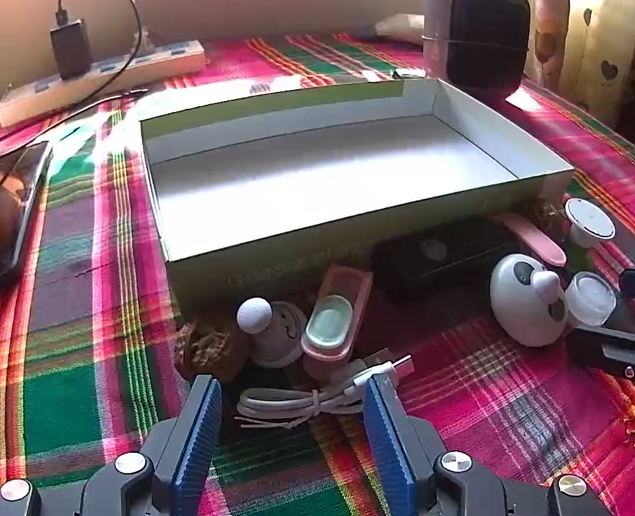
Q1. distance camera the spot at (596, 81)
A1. 73.4 centimeters

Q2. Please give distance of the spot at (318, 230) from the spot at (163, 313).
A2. 7.5 centimeters

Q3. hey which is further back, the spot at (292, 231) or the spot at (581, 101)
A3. The spot at (581, 101)

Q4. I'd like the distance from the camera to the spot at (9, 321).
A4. 15.4 centimeters

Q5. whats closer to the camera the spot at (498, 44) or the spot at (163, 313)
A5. The spot at (163, 313)

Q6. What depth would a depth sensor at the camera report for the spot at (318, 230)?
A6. 15.4 centimeters

